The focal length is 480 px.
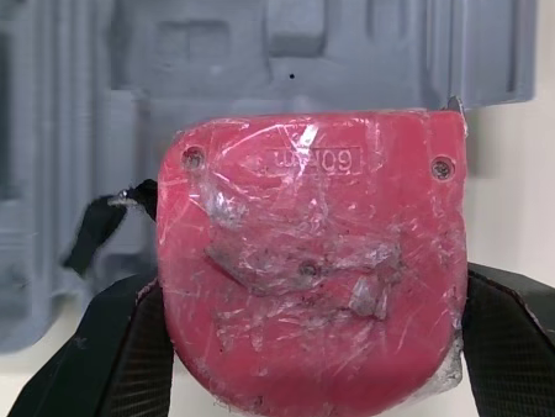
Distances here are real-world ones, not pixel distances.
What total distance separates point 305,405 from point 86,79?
118mm

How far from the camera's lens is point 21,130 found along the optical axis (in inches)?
5.82

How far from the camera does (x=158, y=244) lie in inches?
3.30

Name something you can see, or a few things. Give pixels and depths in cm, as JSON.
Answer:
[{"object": "red tape measure", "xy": [308, 301], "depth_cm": 8.1}]

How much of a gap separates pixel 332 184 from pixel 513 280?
0.036m

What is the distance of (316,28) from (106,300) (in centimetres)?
11.6

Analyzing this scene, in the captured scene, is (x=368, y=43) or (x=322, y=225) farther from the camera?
(x=368, y=43)

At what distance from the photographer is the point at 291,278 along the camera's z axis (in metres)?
0.081

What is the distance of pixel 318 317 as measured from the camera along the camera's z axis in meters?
0.081

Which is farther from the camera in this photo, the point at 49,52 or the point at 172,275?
the point at 49,52

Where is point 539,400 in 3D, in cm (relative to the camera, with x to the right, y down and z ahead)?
(3.7, 2.7, 6.6)

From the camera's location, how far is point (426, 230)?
8.2 cm

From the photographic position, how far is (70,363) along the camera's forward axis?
2.51 inches

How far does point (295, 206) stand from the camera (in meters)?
0.082

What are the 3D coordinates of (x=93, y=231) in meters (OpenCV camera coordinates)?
(-0.050, 0.006, 0.130)

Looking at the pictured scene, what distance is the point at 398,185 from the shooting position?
83 mm

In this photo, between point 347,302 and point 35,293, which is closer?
point 347,302

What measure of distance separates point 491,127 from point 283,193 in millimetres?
118
